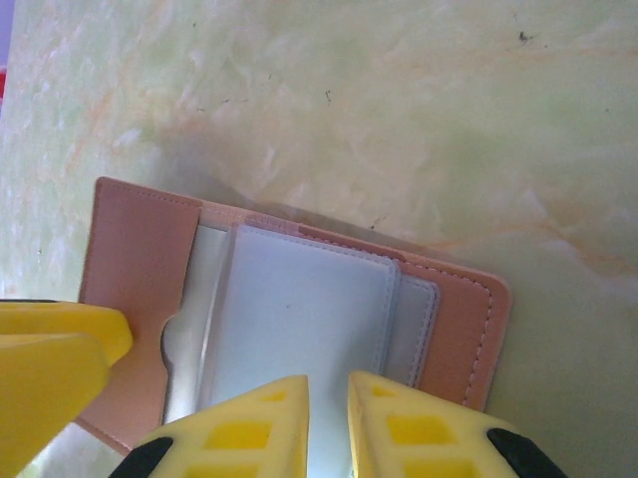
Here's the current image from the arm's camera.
Query: How far from the camera would you say the spot at x=469, y=108 is? Measure in mm.
Result: approximately 88 mm
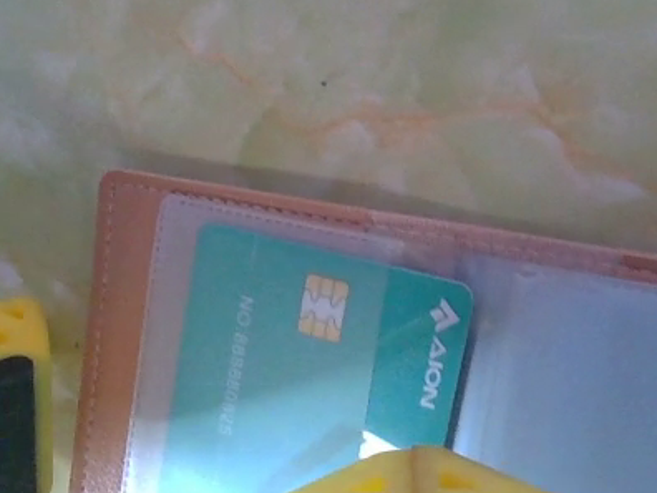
Query: How far from the camera would you say the spot at x=233, y=113 is? Measure in mm.
Result: approximately 133 mm
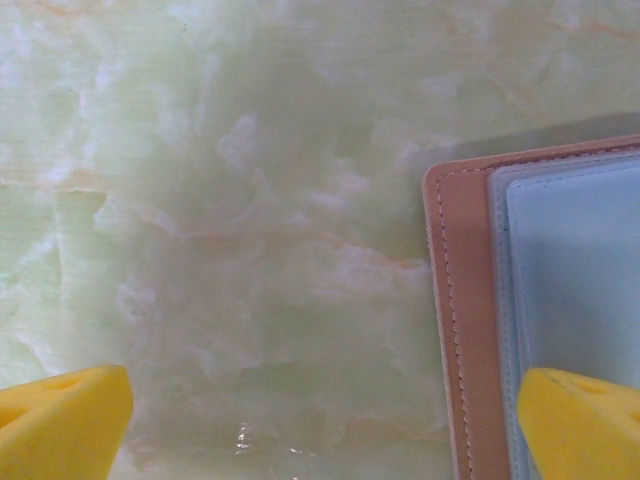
Query: How far from the camera would you say the spot at x=535, y=97 is? Measure in mm.
Result: approximately 100 mm
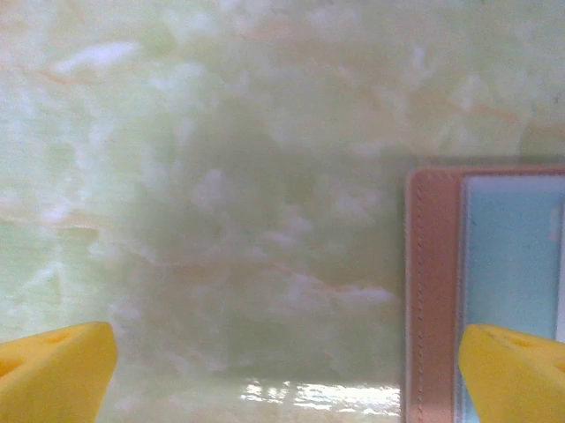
Query: How far from the camera would you say the spot at x=72, y=67 is? Measure in mm.
Result: approximately 121 mm
